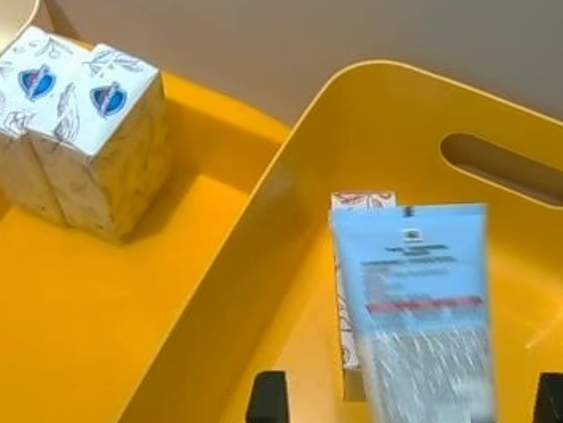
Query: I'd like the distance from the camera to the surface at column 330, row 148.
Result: 13.4 inches
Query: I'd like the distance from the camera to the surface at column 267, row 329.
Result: 14.1 inches
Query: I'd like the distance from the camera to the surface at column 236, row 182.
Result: 15.9 inches
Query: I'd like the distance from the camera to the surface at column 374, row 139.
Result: 14.0 inches
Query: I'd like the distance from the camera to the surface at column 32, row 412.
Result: 13.7 inches
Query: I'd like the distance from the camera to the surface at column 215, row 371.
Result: 11.9 inches
